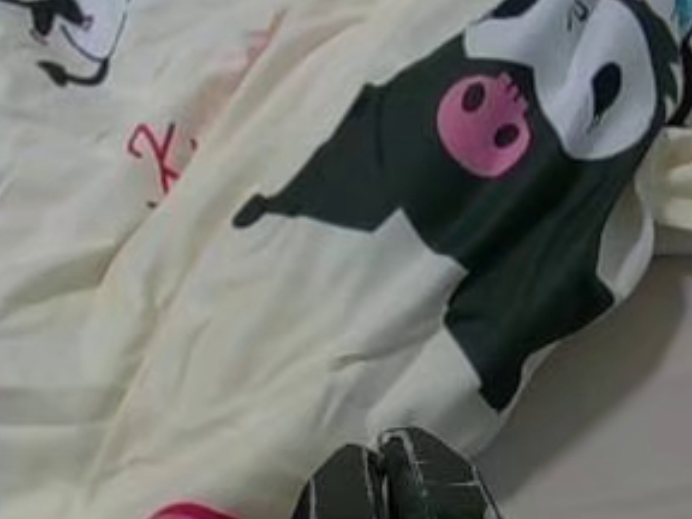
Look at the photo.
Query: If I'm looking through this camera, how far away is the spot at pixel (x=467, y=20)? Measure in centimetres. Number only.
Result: 42.2
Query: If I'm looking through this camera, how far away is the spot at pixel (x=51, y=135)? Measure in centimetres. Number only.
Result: 49.2
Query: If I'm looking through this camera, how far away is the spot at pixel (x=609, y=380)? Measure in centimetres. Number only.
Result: 43.1
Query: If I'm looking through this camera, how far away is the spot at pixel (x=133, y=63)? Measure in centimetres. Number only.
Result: 52.5
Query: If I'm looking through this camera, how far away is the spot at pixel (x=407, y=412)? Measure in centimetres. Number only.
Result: 36.9
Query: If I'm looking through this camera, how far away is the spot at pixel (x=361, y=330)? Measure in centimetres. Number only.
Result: 37.4
